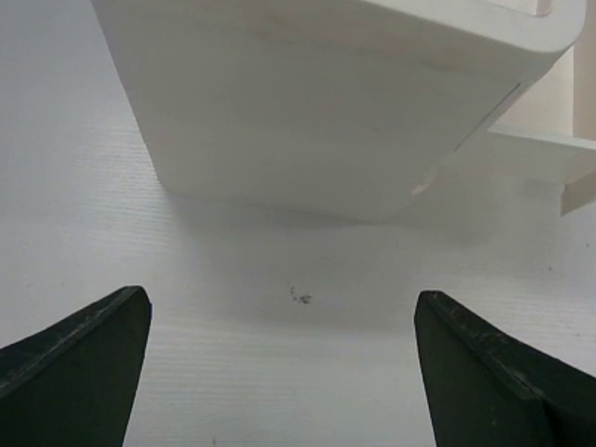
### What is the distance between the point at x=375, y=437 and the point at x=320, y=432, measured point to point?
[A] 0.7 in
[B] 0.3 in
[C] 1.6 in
[C]

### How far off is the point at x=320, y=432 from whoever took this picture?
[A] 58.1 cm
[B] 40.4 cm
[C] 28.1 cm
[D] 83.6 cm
[B]

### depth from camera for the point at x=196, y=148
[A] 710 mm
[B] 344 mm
[B]

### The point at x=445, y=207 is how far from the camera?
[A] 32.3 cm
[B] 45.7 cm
[B]

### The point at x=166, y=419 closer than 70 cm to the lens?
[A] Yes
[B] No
[A]

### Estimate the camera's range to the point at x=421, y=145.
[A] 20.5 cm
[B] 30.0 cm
[B]

